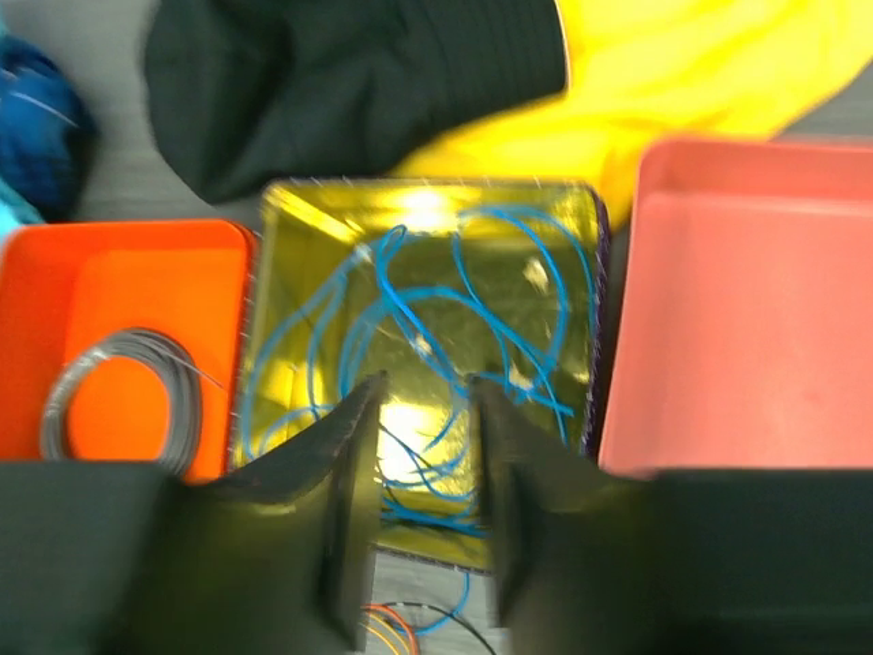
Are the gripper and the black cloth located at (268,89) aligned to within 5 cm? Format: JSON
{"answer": false}

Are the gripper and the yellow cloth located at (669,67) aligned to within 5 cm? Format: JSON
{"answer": false}

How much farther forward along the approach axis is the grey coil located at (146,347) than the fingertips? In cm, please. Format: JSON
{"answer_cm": 12.8}

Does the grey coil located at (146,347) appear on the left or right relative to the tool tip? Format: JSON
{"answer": "left"}

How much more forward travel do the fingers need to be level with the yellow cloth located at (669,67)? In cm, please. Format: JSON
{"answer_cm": 17.1}

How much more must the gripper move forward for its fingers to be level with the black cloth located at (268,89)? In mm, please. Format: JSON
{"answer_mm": 206}

